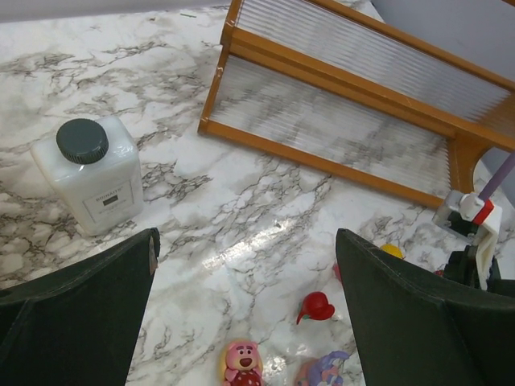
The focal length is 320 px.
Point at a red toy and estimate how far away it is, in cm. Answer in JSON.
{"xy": [315, 307], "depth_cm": 38.9}
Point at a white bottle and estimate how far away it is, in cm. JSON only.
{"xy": [90, 162], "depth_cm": 25.3}
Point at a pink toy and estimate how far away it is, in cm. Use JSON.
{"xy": [240, 361], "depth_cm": 35.0}
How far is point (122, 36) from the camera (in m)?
0.506
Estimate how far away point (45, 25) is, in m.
0.473
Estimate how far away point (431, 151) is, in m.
0.621
